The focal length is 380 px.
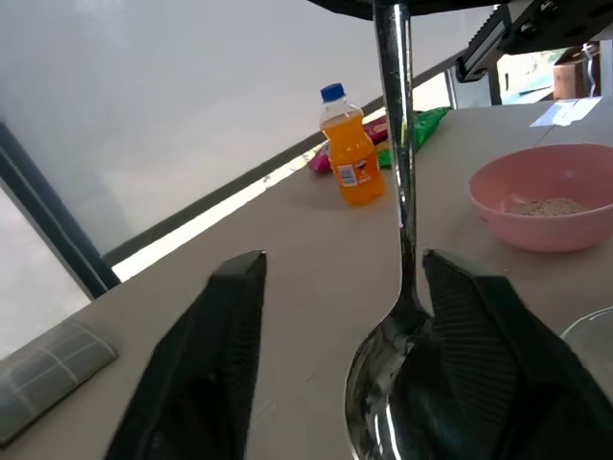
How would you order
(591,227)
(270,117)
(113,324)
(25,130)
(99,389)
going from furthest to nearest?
(270,117) → (25,130) → (113,324) → (99,389) → (591,227)

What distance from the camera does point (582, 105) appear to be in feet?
1.748

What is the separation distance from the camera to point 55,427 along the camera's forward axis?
33.9 cm

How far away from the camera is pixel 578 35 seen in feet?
0.381

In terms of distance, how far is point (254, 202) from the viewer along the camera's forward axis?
648 millimetres

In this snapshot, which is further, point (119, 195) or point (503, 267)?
point (119, 195)

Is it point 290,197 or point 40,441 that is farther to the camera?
point 290,197

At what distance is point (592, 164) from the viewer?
333 millimetres

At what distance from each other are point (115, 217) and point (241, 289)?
2.292 feet

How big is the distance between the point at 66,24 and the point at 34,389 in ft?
1.828

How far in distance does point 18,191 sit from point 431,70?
41.27 inches

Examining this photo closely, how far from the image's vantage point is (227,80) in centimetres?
75.6

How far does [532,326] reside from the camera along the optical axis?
6.6cm

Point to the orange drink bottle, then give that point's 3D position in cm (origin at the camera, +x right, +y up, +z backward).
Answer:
[350, 148], at (5.3, 10.6, -47.3)

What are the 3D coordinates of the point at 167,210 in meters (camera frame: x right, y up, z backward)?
(-0.272, 0.044, -0.733)

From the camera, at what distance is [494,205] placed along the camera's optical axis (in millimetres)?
364

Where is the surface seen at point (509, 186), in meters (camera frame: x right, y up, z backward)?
(0.199, 0.046, -0.373)

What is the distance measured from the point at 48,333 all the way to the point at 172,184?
344 millimetres
